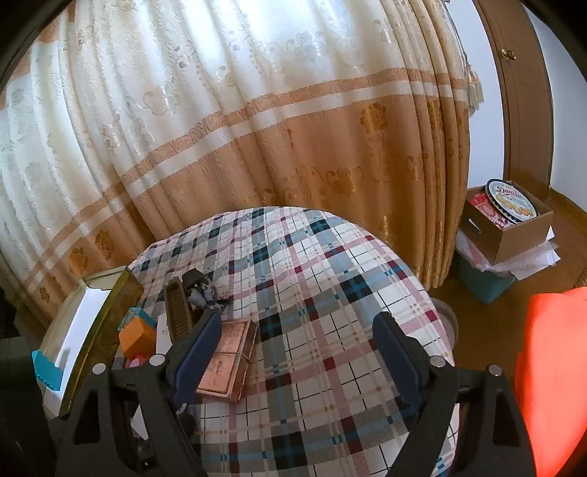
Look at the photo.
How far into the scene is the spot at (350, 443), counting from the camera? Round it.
9 cm.

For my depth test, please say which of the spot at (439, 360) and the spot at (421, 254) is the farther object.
The spot at (421, 254).

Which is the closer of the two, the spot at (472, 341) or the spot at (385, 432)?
The spot at (385, 432).

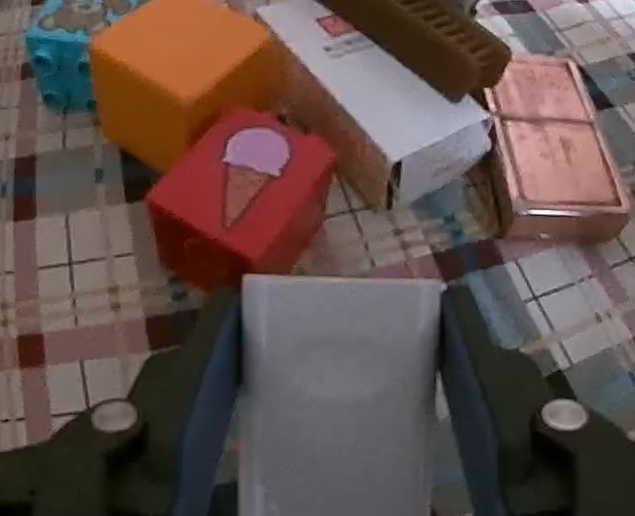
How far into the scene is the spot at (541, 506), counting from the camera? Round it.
7 cm.

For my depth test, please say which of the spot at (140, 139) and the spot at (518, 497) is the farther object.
The spot at (140, 139).

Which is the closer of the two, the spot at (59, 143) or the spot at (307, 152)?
The spot at (307, 152).

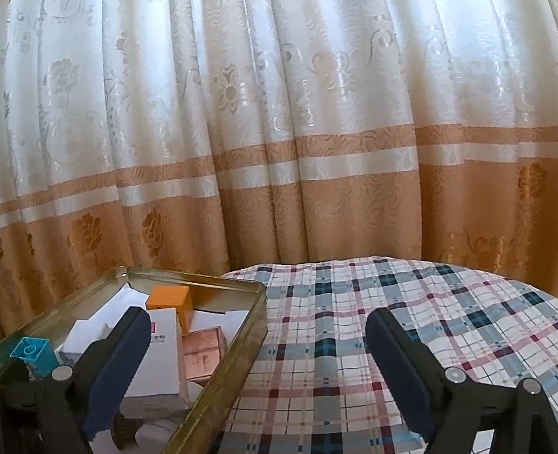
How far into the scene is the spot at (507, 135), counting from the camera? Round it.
43 cm.

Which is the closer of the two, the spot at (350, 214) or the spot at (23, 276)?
The spot at (350, 214).

